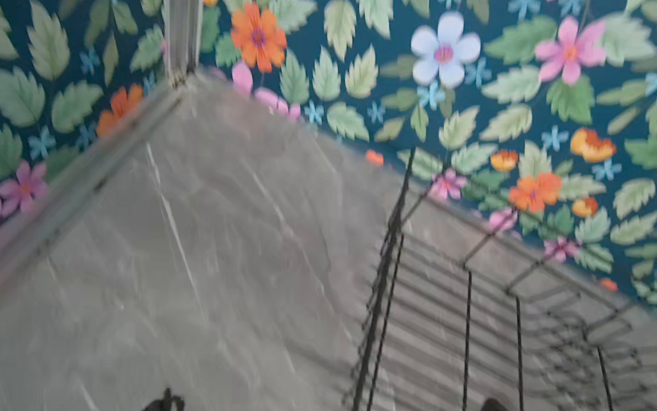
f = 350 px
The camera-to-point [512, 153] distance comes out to 539 millimeters.
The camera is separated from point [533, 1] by 412 millimeters.
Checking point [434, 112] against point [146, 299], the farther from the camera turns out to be point [434, 112].
